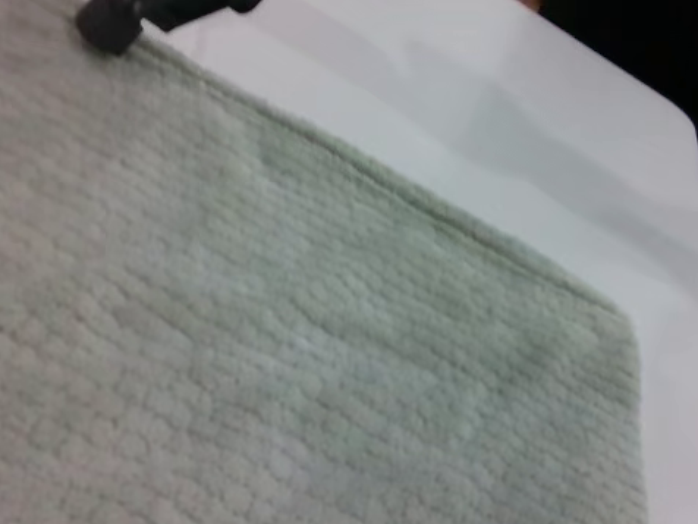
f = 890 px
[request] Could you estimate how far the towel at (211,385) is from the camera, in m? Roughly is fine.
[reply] around 0.27 m
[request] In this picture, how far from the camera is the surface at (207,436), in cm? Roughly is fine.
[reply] around 25 cm
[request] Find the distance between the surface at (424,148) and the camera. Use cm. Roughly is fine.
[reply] around 45 cm
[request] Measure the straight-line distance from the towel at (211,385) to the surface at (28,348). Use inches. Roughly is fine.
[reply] around 2 in
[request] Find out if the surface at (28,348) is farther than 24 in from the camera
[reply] no
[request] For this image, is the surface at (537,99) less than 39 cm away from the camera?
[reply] no
